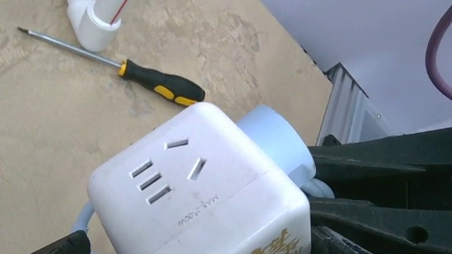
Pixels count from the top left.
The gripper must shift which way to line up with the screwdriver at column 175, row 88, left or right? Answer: Left.
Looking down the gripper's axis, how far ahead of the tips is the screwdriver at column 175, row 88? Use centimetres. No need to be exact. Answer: Roughly 26 centimetres.
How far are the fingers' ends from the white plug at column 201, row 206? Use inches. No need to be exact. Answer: Roughly 2 inches.
